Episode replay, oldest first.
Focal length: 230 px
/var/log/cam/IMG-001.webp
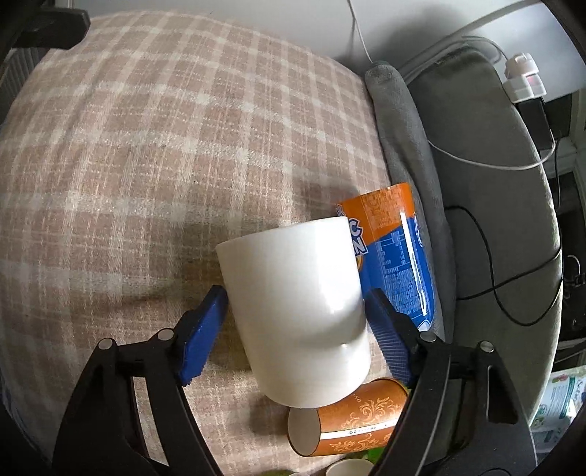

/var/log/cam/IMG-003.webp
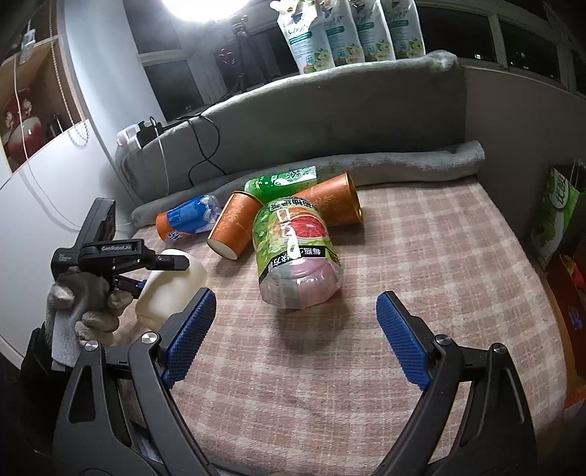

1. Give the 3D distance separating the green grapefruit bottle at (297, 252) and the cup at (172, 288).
16.0 centimetres
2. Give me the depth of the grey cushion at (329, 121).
34.4 centimetres
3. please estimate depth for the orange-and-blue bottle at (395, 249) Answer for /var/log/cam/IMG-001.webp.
13.0 centimetres
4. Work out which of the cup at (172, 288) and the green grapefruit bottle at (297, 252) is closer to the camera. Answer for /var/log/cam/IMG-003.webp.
The green grapefruit bottle
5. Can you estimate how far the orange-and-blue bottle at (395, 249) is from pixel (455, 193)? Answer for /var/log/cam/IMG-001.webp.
15.7 centimetres
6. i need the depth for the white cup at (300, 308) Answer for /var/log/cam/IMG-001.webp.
7.8 centimetres
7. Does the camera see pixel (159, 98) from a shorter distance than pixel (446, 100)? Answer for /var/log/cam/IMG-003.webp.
No
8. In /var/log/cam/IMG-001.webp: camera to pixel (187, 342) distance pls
6.6 centimetres
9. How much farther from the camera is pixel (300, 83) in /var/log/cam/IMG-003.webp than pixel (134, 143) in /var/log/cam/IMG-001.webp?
20.3 centimetres
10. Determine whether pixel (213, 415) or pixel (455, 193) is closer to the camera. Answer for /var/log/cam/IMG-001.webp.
Pixel (213, 415)
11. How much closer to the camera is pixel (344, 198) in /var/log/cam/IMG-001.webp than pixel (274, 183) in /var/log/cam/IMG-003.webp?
14.0 centimetres
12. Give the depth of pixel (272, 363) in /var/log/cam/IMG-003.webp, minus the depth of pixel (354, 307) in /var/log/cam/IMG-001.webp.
9.4 centimetres
